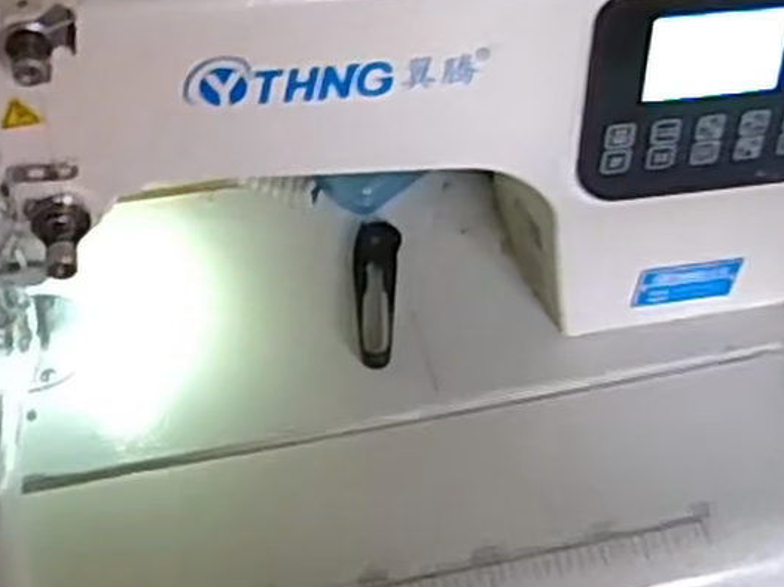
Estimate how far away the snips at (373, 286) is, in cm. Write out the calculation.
Endpoints: (380, 219), (367, 367)
Actual size ≈ 7.9 cm
Size in the image = sqrt((380 - 367)^2 + (367 - 219)^2) = 149 px
Focal length ≈ 1140 px
Depth = focal length * actual size / size in the image = 1140 * 7.9 / 149 = 60.4 cm
